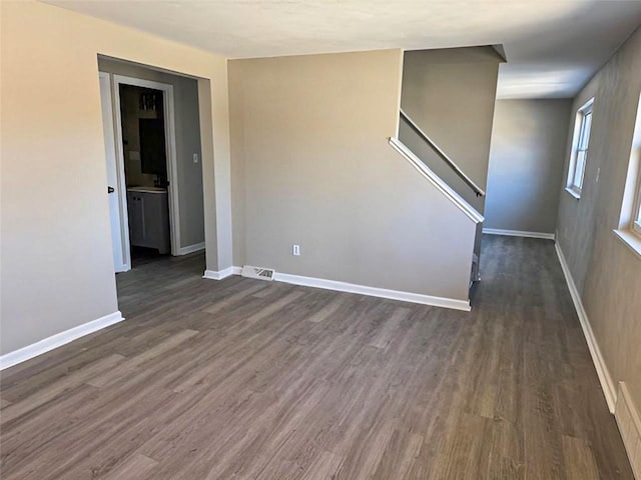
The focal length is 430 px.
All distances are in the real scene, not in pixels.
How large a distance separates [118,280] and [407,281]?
2.98m

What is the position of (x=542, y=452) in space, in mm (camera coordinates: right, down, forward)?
(1050, 1007, 2039)

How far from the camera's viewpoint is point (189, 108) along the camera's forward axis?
5438 mm

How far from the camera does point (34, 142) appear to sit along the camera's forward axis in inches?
107

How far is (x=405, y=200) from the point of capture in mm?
3957

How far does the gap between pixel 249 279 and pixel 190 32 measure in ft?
8.05

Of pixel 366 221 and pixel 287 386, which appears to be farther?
pixel 366 221

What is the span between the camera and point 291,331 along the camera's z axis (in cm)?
337

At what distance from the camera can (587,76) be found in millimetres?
4859

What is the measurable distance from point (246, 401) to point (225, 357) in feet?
1.86

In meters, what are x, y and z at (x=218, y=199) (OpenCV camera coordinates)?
(-1.08, -0.43, 4.57)

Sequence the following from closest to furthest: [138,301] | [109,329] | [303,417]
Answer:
[303,417]
[109,329]
[138,301]

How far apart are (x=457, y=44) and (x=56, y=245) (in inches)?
133

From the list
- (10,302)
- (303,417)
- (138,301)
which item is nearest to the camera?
(303,417)

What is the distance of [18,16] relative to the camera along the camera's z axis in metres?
2.57

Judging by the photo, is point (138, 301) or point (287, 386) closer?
point (287, 386)

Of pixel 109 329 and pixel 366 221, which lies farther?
pixel 366 221

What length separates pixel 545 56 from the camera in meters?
3.85

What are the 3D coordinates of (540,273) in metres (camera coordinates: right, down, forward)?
(2.63, 0.40, 5.15)

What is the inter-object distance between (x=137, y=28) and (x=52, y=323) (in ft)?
7.40

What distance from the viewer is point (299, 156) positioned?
430 cm

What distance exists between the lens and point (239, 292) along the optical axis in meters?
4.25

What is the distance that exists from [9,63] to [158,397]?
7.07 feet
